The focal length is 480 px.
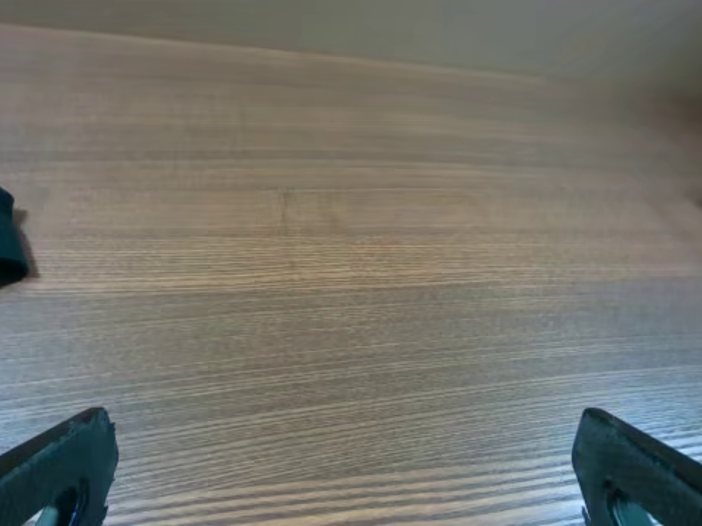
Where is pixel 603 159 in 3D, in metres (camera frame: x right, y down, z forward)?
(0.277, -0.113, 0.519)

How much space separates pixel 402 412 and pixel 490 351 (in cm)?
7.7

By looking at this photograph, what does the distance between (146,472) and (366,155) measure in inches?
12.33

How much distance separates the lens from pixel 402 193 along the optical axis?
0.403 m

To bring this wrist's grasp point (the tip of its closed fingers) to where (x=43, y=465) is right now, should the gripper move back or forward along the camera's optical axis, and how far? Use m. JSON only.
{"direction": "back", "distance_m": 0.022}

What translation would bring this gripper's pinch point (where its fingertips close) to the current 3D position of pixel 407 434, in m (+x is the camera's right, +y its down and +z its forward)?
(0.031, 0.057, 0.154)

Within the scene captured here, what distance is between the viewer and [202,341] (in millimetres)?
265

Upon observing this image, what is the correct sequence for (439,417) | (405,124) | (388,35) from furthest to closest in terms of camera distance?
(388,35) → (405,124) → (439,417)

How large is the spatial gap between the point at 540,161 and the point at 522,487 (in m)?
0.348

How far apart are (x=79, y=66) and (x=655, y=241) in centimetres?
56.2

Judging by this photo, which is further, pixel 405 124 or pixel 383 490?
pixel 405 124

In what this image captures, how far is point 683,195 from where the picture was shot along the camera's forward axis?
50.0 cm

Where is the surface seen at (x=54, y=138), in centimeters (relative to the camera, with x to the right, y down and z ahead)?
(-23.2, -9.8, 36.8)

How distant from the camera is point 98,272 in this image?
11.23 inches

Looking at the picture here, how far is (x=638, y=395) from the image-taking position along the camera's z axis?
297mm

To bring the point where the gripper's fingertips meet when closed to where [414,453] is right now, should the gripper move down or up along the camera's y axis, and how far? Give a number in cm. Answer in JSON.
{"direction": "down", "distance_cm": 6.4}

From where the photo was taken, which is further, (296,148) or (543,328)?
(296,148)

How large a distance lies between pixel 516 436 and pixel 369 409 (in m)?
0.084

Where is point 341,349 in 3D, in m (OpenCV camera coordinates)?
(-0.006, 0.051, 0.279)

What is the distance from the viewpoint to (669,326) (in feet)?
1.140

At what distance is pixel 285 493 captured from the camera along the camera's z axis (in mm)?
218

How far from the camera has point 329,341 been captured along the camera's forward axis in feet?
0.925

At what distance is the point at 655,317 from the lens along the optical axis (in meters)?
0.353

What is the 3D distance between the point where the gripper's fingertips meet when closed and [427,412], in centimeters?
17.8

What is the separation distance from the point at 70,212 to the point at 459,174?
1.043 ft

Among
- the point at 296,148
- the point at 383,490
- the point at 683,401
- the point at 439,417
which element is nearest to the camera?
the point at 383,490

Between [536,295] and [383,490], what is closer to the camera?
[383,490]
